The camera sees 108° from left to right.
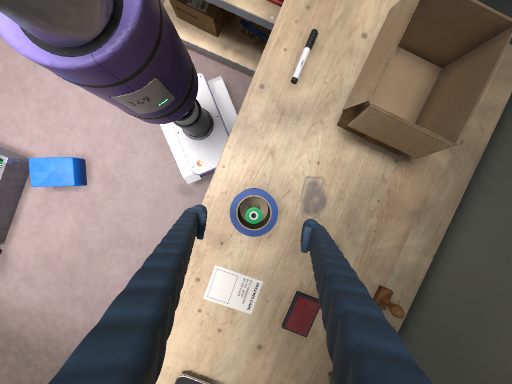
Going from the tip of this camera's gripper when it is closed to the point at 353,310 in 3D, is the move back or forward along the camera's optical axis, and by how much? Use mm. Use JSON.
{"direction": "back", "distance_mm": 209}

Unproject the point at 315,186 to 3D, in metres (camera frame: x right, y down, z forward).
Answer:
(0.160, -0.015, 0.502)

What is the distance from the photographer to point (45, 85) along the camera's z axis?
1.344m

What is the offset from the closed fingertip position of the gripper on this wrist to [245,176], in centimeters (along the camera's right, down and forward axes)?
(-2.5, -9.7, 20.1)

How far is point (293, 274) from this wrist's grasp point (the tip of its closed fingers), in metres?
0.297

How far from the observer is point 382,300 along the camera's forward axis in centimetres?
49.8

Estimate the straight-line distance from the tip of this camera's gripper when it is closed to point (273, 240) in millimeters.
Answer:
230

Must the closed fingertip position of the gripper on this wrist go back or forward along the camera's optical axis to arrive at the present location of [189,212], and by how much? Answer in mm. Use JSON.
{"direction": "back", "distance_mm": 35}

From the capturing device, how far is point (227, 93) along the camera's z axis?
1.234m

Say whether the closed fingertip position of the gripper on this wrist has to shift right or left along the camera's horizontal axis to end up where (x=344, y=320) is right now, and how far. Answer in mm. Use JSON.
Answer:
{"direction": "right", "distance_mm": 43}

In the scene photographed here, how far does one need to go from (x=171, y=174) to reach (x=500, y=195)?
1.539 meters

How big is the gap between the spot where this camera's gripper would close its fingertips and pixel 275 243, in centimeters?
23.5

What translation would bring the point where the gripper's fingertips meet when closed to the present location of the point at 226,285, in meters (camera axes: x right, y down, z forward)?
(-0.078, 0.202, 0.216)

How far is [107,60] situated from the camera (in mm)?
347

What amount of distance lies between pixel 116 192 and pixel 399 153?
1.683 m

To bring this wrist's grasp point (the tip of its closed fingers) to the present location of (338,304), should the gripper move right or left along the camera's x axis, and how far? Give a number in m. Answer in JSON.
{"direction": "right", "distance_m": 0.045}

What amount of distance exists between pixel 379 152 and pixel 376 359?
1.799 ft

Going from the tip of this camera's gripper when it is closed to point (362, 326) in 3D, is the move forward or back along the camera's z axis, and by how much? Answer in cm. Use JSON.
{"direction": "back", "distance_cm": 22.0}

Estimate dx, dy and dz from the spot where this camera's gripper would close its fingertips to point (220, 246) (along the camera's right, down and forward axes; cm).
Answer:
(-9.4, 9.3, 21.0)

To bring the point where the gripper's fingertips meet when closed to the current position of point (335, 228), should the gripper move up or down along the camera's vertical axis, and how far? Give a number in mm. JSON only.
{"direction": "down", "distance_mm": 44}
